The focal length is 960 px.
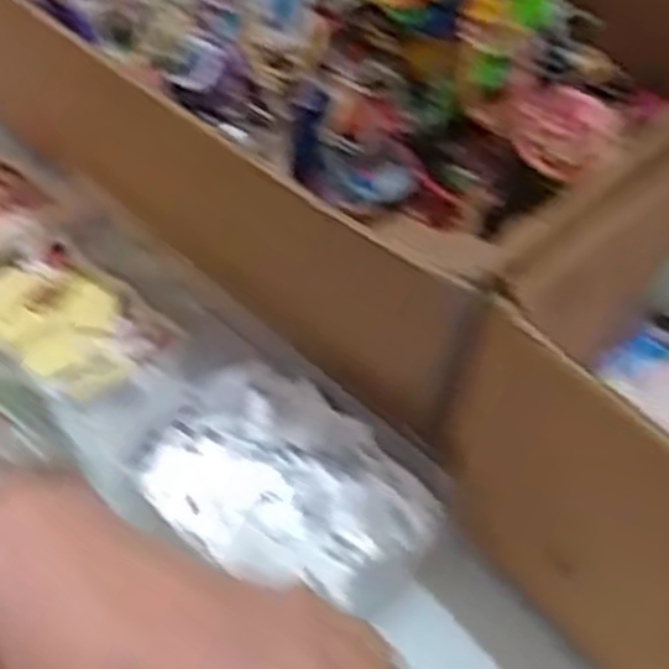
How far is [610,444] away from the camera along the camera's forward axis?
34.9 cm

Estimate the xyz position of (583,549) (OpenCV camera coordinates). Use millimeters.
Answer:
(95, 83, 382)

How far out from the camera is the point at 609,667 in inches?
15.87

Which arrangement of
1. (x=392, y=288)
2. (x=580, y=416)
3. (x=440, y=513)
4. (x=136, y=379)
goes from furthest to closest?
1. (x=136, y=379)
2. (x=440, y=513)
3. (x=392, y=288)
4. (x=580, y=416)

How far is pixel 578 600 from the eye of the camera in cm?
39.8

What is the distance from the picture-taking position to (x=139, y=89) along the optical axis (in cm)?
45.8

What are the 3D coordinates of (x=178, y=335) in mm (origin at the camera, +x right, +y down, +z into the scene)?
(-86, 1, 519)

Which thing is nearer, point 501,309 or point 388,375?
point 501,309

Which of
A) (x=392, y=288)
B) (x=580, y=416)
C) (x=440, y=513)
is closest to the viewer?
(x=580, y=416)

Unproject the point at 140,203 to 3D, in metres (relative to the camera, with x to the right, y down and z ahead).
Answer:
(-0.109, -0.073, 0.526)

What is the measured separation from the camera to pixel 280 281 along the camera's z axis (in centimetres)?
45.2

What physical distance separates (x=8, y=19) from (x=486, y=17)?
0.906ft

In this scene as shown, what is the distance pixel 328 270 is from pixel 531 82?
0.23 m

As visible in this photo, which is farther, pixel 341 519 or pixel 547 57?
pixel 547 57

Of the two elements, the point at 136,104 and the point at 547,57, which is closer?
the point at 136,104

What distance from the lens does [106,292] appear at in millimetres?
548

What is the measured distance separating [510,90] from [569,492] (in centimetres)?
28.0

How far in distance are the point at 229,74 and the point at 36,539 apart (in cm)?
36.0

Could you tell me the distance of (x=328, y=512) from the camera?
453mm

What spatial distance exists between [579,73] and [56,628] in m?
0.47

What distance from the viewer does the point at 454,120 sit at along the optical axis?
22.68 inches

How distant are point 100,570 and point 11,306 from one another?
310 millimetres

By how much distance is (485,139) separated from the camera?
583mm
